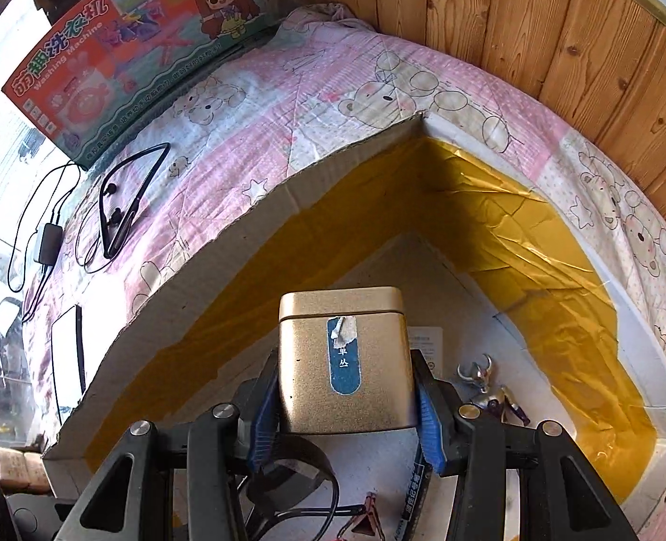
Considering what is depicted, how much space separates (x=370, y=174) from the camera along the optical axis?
131mm

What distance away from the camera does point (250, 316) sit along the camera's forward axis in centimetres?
16.0

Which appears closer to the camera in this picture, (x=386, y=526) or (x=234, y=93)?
(x=386, y=526)

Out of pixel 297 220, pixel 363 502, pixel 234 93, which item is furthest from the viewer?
pixel 234 93

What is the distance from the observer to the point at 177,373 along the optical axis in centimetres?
14.8

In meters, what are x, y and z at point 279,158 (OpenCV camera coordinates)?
(-0.054, -0.111, 0.273)

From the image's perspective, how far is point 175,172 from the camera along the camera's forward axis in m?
0.30

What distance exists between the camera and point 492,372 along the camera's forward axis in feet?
0.56

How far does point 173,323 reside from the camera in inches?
4.69

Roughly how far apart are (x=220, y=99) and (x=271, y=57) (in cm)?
11.2

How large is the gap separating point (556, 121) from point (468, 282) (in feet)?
0.83

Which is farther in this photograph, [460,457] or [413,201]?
[413,201]

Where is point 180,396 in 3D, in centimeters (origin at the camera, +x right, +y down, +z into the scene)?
(-10.6, 8.6, 16.8)

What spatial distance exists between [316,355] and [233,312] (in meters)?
0.07

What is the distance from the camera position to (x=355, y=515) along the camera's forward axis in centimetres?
14.3

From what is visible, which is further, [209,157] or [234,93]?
[234,93]

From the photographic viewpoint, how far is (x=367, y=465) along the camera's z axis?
166mm

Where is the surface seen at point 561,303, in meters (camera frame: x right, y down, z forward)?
(0.111, 0.015, 0.109)

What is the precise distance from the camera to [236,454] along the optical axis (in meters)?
0.06

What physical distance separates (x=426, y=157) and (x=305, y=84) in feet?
0.87

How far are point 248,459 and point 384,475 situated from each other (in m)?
0.15

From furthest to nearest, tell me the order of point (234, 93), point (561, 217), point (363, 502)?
point (234, 93), point (363, 502), point (561, 217)

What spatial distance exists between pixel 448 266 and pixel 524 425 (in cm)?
13.0
